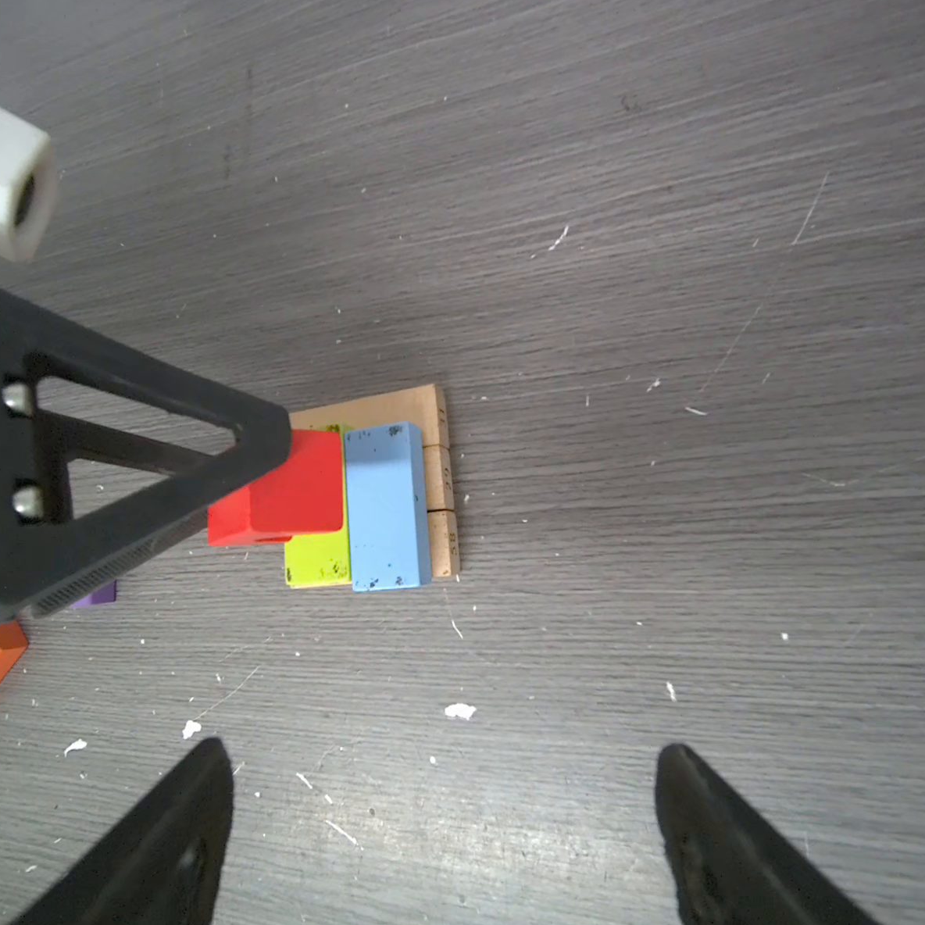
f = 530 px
**Does a leftward nudge carry the lime green rectangular block seen at [316, 557] toward the centre or away from the centre of the image?**
away from the centre

**In photo terms, if a rope tied to the lime green rectangular block seen at [316, 557] is pulled rightwards, does the lime green rectangular block seen at [316, 557] move toward the centre or away from the centre?**
toward the centre

**If the gripper swept sideways toward the red block seen at [291, 501], which of its sides, right or left, would the gripper reach first, as seen from the camera?**
right

**Is the red block seen at [291, 501] most distant from the left or right edge of the photo?**
right

